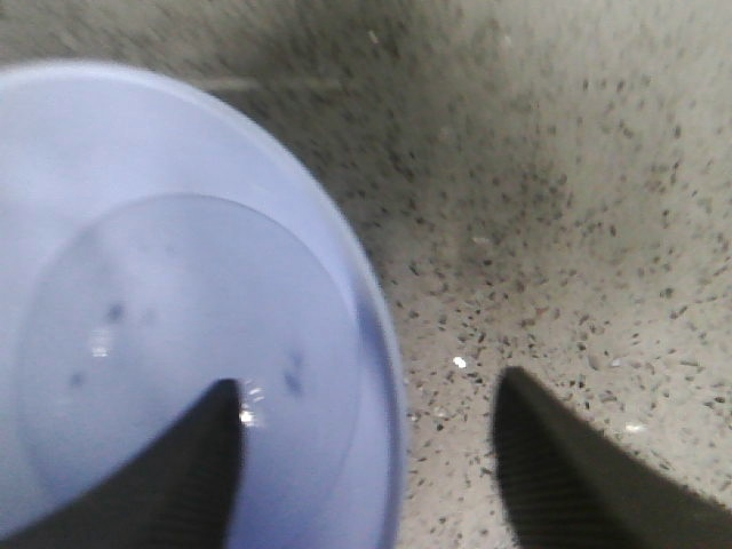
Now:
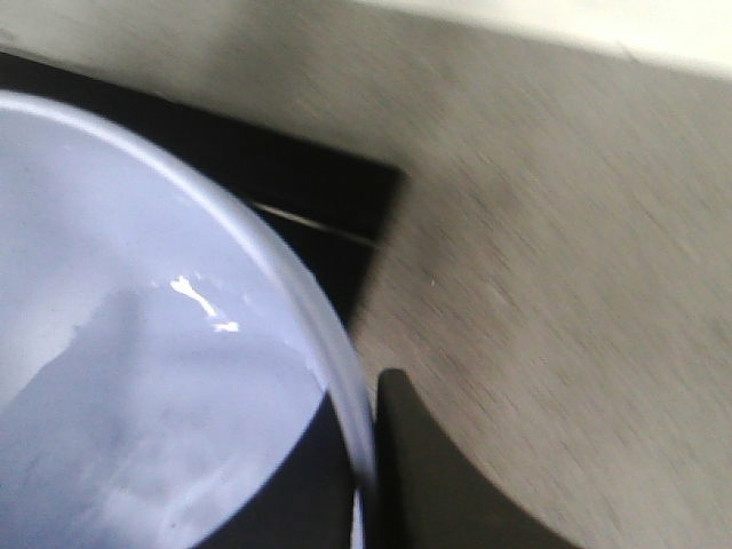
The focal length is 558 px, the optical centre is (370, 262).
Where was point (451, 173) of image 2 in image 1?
out of view
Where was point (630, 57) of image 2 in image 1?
out of view
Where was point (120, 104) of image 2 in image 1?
out of view
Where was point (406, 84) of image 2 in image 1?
out of view
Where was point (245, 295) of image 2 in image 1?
moved
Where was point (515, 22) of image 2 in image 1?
out of view
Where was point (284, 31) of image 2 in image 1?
out of view
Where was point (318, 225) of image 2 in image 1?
out of view
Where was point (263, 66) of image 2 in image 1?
out of view
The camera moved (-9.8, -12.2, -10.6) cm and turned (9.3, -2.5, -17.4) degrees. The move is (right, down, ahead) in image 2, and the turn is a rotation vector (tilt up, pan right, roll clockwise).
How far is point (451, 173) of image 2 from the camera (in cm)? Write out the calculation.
In image 1: out of view, so can't triangulate
Depth by eye ~ 34.4 cm
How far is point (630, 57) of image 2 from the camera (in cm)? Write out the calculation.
In image 1: out of view, so can't triangulate
Depth by eye ~ 33.9 cm
